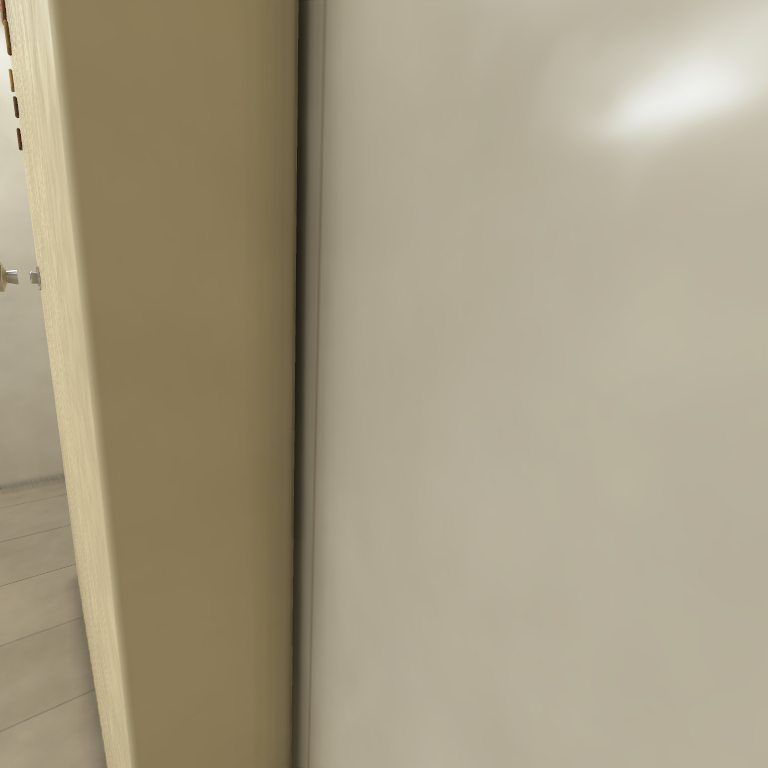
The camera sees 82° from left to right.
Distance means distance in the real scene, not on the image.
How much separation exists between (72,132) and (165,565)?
0.253m

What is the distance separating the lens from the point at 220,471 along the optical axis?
0.297 meters

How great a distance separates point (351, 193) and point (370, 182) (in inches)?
0.72

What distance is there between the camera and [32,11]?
0.924 ft

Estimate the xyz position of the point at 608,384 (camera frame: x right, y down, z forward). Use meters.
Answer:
(0.076, 0.000, 0.147)

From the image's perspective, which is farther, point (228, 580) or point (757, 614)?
point (228, 580)

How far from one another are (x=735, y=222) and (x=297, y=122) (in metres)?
0.263

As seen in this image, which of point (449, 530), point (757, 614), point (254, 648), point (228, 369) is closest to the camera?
point (757, 614)

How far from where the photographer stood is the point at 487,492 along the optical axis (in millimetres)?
194

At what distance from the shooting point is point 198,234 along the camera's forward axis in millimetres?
255

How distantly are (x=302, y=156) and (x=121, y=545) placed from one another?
10.68 inches

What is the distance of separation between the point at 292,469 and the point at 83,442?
169mm

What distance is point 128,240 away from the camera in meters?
0.235

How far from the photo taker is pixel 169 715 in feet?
1.034

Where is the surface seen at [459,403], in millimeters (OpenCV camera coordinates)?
(35, 9, 202)

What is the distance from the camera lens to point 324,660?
343mm

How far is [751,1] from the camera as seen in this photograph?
110 millimetres

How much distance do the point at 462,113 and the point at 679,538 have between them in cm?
17.8

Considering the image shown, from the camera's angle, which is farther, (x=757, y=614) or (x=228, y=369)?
(x=228, y=369)

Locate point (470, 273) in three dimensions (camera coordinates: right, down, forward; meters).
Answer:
(0.037, -0.048, 0.189)

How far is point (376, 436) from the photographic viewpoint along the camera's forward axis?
0.256 m

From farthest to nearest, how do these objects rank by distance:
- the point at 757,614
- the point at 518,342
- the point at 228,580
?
the point at 228,580, the point at 518,342, the point at 757,614

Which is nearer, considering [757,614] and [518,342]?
[757,614]
